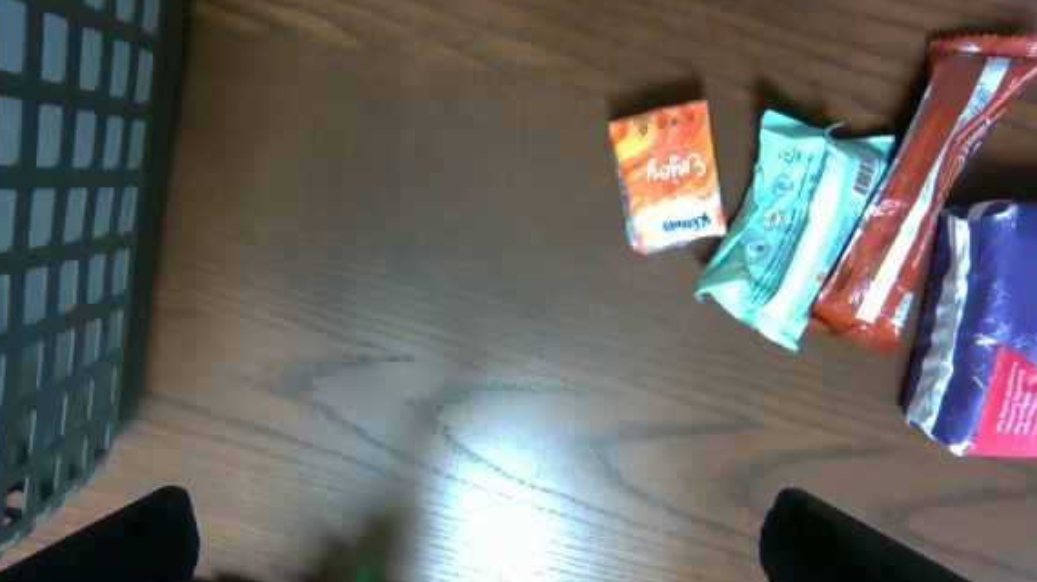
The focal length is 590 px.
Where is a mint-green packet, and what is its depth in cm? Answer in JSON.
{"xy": [819, 175], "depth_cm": 30.2}
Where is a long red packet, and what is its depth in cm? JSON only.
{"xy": [985, 66], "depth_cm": 29.8}
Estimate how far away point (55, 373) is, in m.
0.296
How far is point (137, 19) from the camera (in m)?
0.301
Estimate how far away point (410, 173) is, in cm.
36.4
